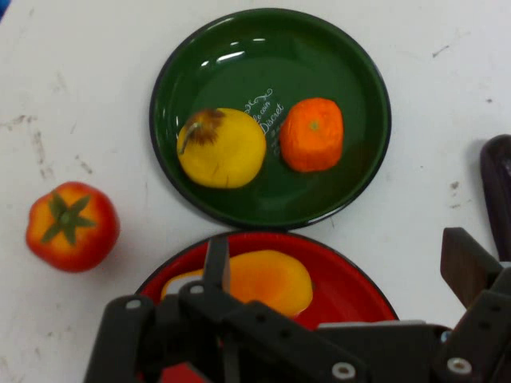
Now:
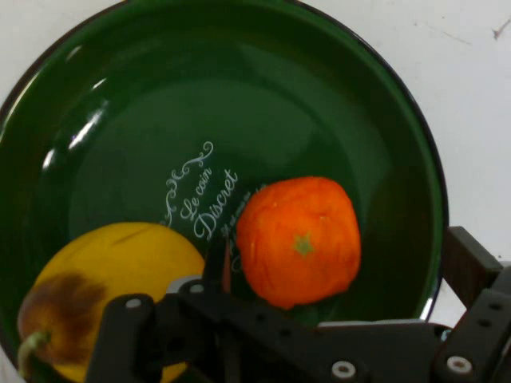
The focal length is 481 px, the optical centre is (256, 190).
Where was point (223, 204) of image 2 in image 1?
[273, 120]
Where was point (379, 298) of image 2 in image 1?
[350, 172]
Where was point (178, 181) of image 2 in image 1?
[251, 106]
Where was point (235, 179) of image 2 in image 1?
[281, 109]
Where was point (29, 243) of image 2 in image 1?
[173, 121]
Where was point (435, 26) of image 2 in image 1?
[400, 48]
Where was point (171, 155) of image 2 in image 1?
[249, 92]
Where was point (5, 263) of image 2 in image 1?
[163, 124]
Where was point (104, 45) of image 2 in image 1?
[226, 31]
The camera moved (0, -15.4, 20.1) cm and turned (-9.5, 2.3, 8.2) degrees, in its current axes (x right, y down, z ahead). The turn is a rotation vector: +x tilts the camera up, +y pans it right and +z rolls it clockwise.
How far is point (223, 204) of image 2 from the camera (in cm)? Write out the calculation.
Same point in image 1: (273, 120)
Lens distortion: small
With the camera's turn undone = (273, 120) rotated by (9.5, -2.3, -8.2) degrees = (238, 36)
Shift in y = 36 - 204 = -168 px
Pixels from centre = 36 - 190 = -154 px
Depth = (focal length * move down - pixels from centre * move ahead) / shift = (481 * (-15.4) - (-154) * 20.1) / (-168) = (-7407.4 - (-3095.4)) / (-168) = -4312 / (-168) = 25.7 cm
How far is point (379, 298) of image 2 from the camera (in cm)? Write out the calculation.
Same point in image 1: (350, 172)
Lens distortion: small
With the camera's turn undone = (350, 172) rotated by (9.5, -2.3, -8.2) degrees = (323, 79)
Shift in y = 79 - 298 = -219 px
Pixels from centre = 79 - 190 = -111 px
Depth = (focal length * move down - pixels from centre * move ahead) / shift = (481 * (-15.4) - (-111) * 20.1) / (-219) = (-7407.4 - (-2231.1)) / (-219) = -5176.3 / (-219) = 23.6 cm
